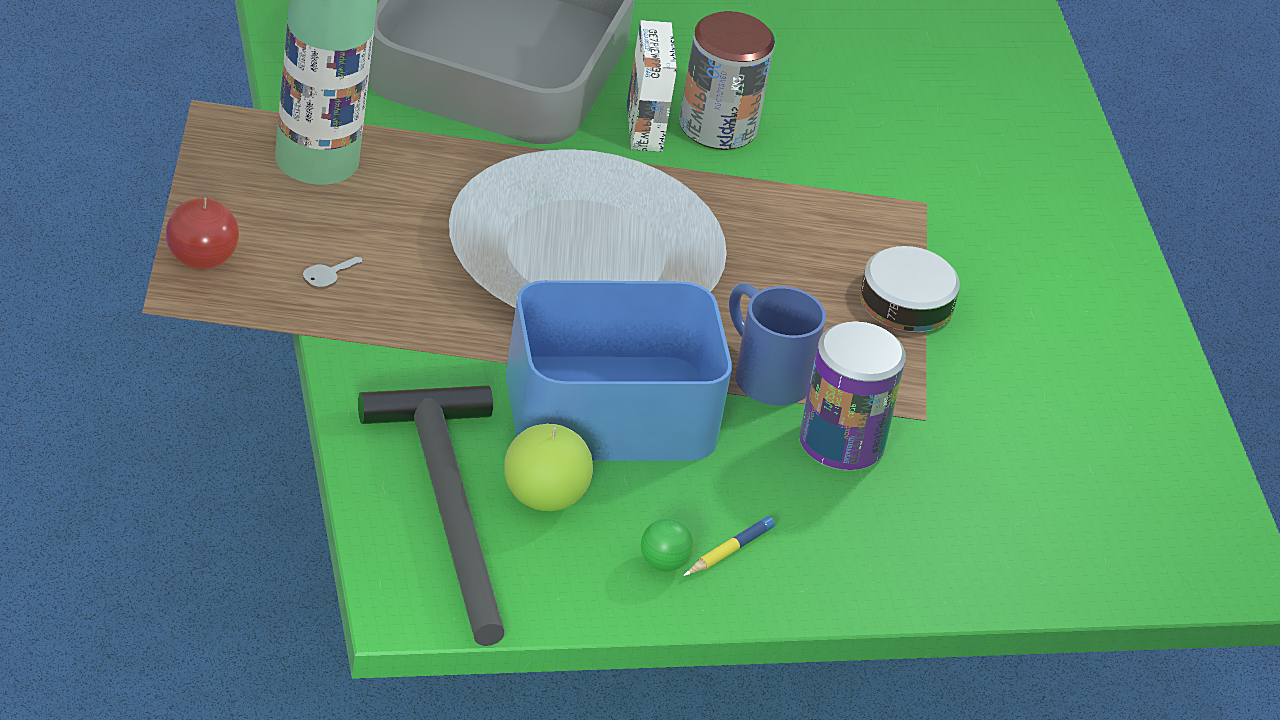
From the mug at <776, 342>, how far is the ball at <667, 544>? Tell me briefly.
Just about 0.24 m.

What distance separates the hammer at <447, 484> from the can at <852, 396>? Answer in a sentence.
It's about 0.35 m.

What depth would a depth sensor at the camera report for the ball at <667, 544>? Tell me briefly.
Roughly 3.29 m from the viewpoint.

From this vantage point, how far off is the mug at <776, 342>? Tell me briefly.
3.45 m, roughly.

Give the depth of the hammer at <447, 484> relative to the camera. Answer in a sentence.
I'd say 3.33 m.

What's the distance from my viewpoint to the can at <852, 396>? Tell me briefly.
Somewhere near 3.38 m.

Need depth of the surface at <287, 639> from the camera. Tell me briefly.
Approximately 4.05 m.

